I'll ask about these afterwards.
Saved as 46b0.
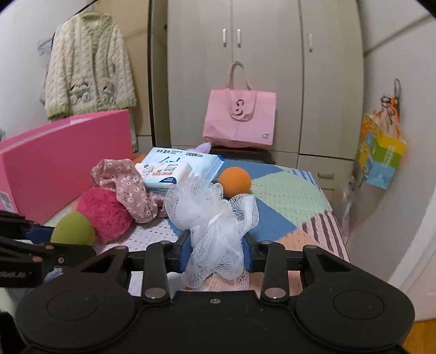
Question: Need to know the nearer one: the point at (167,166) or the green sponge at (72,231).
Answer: The green sponge at (72,231).

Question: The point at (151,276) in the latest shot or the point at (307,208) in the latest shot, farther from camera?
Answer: The point at (307,208) in the latest shot.

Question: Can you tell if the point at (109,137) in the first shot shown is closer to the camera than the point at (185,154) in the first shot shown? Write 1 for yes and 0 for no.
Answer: 0

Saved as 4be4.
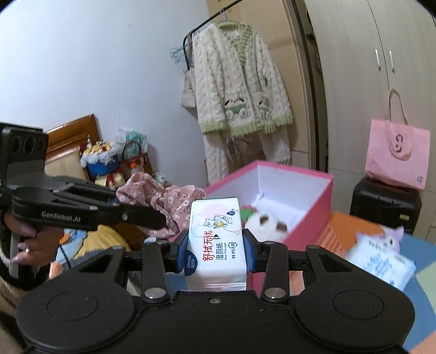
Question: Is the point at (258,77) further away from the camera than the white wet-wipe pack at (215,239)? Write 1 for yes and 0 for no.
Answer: 1

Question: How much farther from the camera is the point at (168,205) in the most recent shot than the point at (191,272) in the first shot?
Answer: 5.6 centimeters.

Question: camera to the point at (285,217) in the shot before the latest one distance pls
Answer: 22.5 centimeters.

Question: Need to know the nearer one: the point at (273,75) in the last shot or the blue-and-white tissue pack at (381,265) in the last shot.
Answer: The blue-and-white tissue pack at (381,265) in the last shot.

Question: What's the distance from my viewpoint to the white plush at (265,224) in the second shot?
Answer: 33.6 centimeters.

